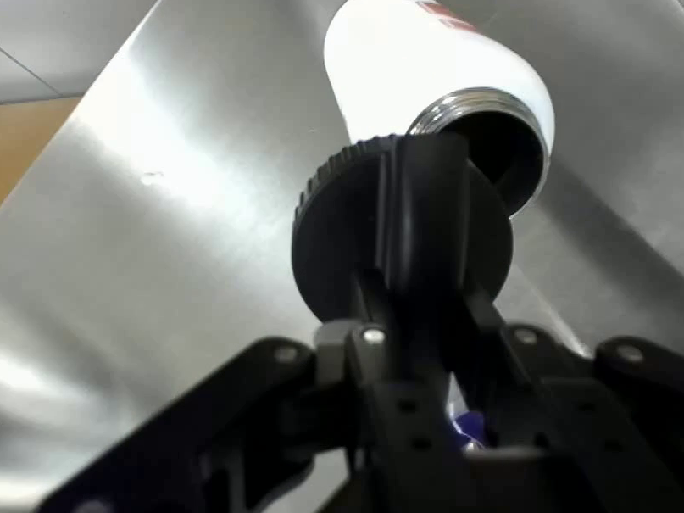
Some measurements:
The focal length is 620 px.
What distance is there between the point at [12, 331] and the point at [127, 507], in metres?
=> 0.549 metres
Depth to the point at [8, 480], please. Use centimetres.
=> 65.9 centimetres
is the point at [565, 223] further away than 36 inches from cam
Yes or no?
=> no
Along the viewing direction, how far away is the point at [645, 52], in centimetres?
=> 49.4 centimetres
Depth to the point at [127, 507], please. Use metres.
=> 0.082 metres
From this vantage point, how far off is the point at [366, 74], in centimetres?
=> 33.1 centimetres
